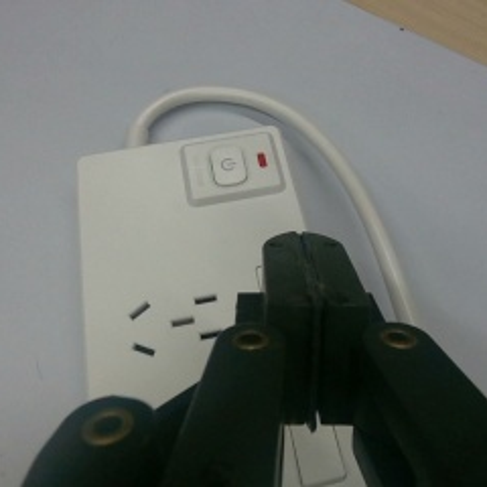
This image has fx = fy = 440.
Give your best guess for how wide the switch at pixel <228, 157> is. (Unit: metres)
Around 0.013 m across.
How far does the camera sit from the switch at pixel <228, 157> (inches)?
Approximately 6.9 in.
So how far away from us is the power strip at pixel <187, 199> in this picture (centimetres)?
Its depth is about 17.0 cm.
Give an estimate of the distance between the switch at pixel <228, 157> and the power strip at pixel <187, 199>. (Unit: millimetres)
They're about 24 mm apart.
